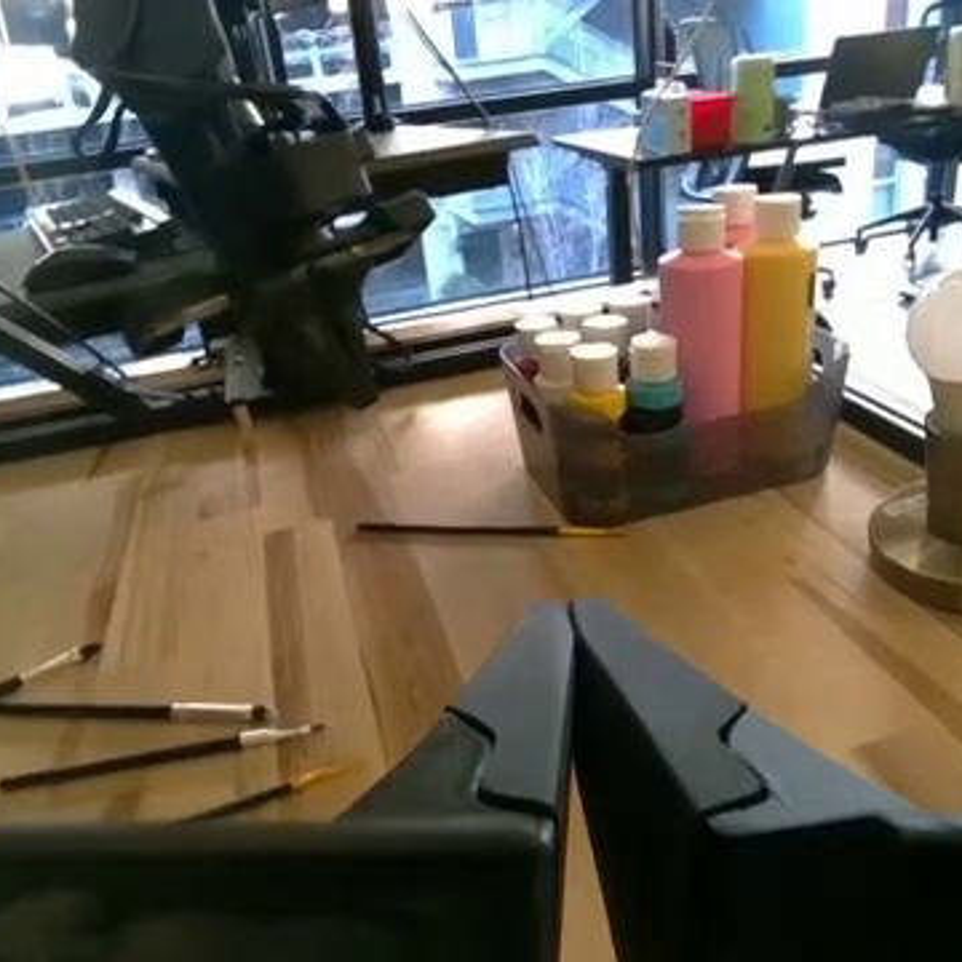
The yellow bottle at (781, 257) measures 4 cm across.
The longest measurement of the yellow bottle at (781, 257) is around 12 cm.
